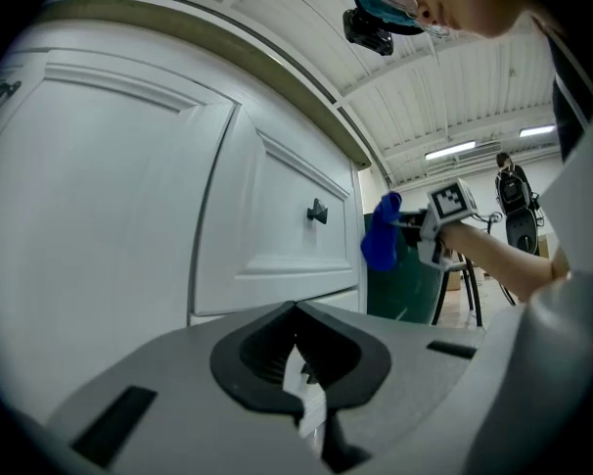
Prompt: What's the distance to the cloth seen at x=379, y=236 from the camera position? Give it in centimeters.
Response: The depth is 30.6cm.

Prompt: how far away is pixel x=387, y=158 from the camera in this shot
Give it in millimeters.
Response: Pixel x=387, y=158 sits about 2999mm away.

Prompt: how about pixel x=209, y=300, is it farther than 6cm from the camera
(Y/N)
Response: Y

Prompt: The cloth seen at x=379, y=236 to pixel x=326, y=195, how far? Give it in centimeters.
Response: Around 16.1cm.

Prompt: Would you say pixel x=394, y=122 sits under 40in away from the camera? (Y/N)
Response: N

